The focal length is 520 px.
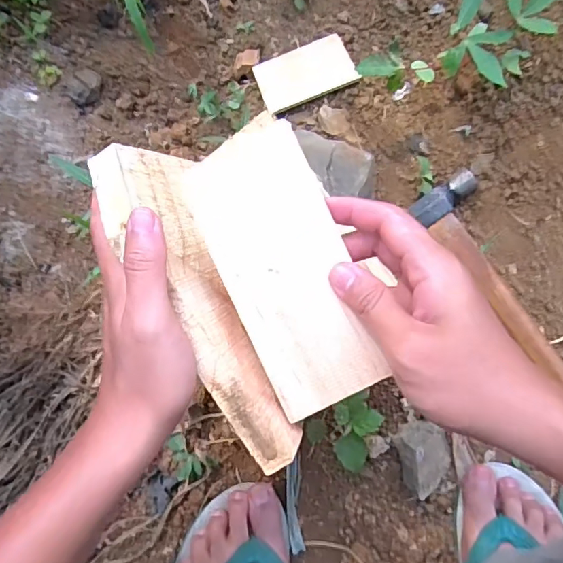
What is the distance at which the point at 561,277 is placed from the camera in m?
0.47

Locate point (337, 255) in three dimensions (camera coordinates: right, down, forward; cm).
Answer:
(3.2, -1.5, 29.3)

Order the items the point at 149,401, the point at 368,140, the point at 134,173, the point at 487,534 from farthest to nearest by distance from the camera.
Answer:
the point at 368,140 > the point at 487,534 > the point at 134,173 > the point at 149,401

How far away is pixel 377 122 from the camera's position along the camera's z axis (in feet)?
1.78

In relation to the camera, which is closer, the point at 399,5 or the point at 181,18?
the point at 399,5

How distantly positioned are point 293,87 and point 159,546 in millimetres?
483

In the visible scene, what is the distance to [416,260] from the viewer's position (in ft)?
0.86

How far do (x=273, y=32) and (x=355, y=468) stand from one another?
48.2 cm

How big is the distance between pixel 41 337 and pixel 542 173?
50.2cm

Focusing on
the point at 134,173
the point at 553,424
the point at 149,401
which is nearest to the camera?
the point at 553,424

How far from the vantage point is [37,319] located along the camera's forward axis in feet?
1.69

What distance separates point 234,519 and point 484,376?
315 millimetres

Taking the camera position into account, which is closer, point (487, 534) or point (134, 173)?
point (134, 173)

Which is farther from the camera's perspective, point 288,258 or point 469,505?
point 469,505

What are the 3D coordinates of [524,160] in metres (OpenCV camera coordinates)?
(0.225, -0.112, 0.478)

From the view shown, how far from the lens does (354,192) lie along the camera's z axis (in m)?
0.48

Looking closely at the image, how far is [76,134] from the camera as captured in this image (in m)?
0.59

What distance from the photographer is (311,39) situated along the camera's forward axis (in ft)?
1.93

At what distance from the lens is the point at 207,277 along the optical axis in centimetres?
31.9

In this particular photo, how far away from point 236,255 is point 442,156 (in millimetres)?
297

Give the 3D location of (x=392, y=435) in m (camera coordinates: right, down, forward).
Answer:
(0.107, 0.149, 0.499)

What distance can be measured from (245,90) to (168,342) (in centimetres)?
39.7

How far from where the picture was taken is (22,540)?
252 millimetres
